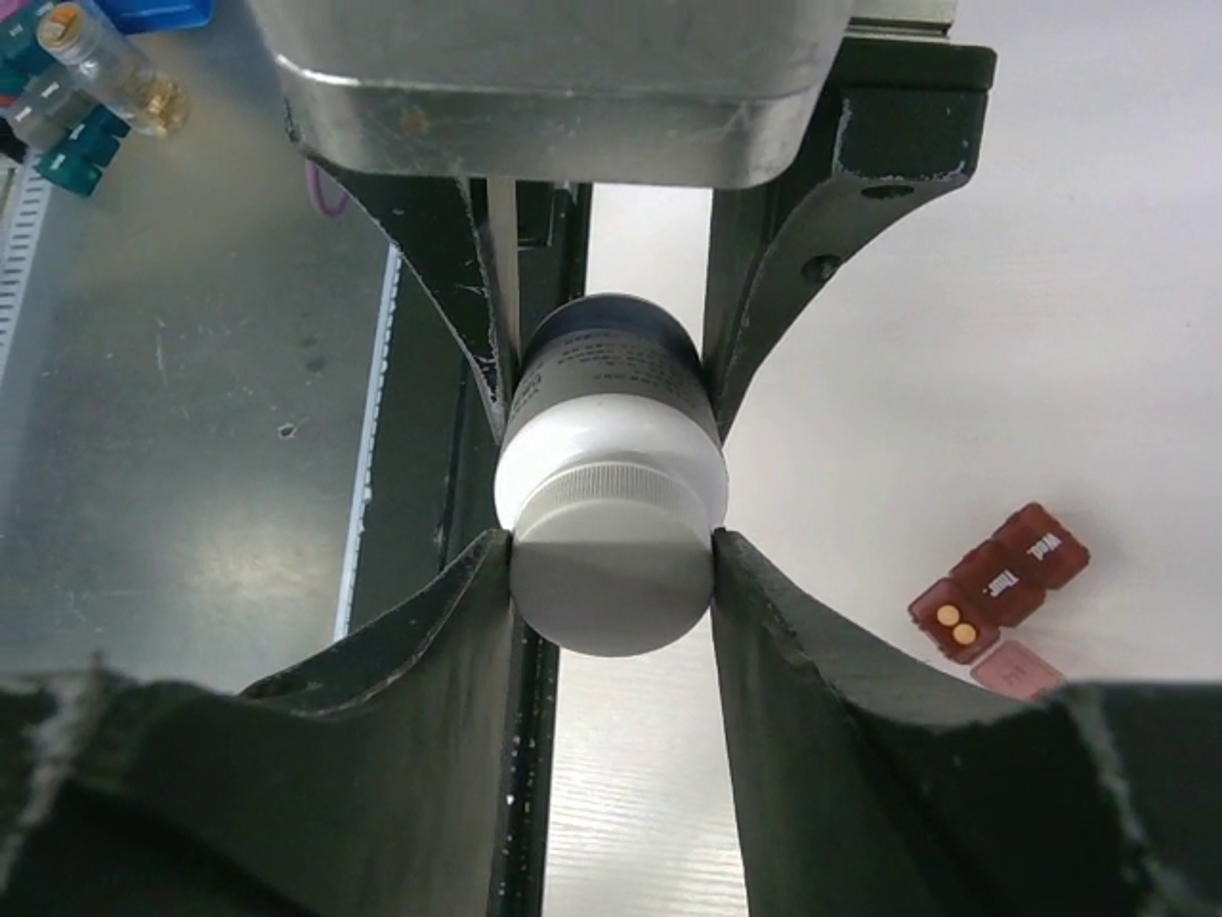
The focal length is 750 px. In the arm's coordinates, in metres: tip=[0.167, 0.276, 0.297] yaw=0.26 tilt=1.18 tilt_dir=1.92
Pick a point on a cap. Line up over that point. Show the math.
Cap: pixel (613, 539)
Spot straight below the gripper: (613, 547)
Error right in the image ≈ 0.002 m
Error up in the image ≈ -0.001 m
Image right, in the arm's axes = (cos(yaw), sin(yaw)) = (cos(0.26), sin(0.26)) = (0.966, 0.257)
Image up, in the arm's axes = (-sin(yaw), cos(yaw)) = (-0.257, 0.966)
Move = error right × image right + error up × image up = 0.002 × (0.966, 0.257) + (-0.001) × (-0.257, 0.966) = (0.002, 0.000) m
Goal = tip + move = (0.167, 0.276) + (0.002, 0.000) = (0.169, 0.276) m
Length of the move = √(0.002² + 0.000²) = 0.002 m
Lined up before the move (within 0.02 m)? 0.002 < 0.02, so yes
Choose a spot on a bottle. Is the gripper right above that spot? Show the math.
Bottle: pixel (613, 482)
Spot straight below the gripper: (613, 547)
Error right in the image ≈ 0.003 m
Error up in the image ≈ 0.010 m
Image right, in the arm's axes = (cos(yaw), sin(yaw)) = (cos(0.26), sin(0.26)) = (0.966, 0.257)
Image up, in the arm's axes = (-sin(yaw), cos(yaw)) = (-0.257, 0.966)
Move = error right × image right + error up × image up = 0.003 × (0.966, 0.257) + 0.010 × (-0.257, 0.966) = (0.000, 0.010) m
Goal = tip + move = (0.167, 0.276) + (0.000, 0.010) = (0.167, 0.286) m
Length of the move = √(0.000² + 0.010²) = 0.010 m
Lined up (within 0.02 m)? 0.010 < 0.02, so yes
